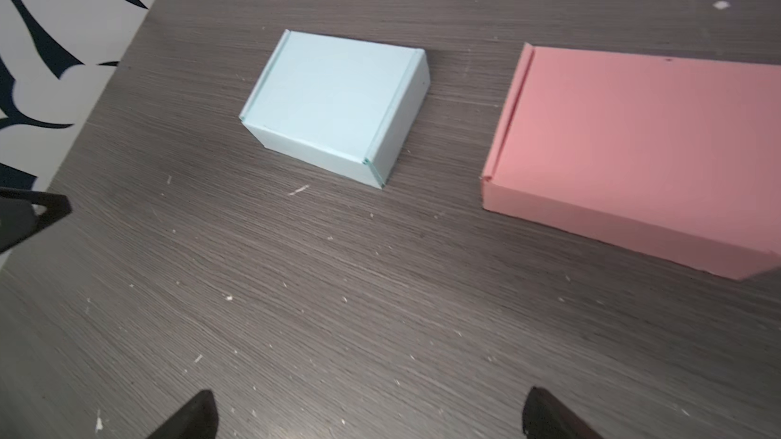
[request] Would you say the pink box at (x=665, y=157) is left or right of the gripper? Format: JSON
[reply] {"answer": "right"}
[request] For this image, determine the depth of the pink box. (in centimetres) Format: JSON
[reply] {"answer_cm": 17.8}
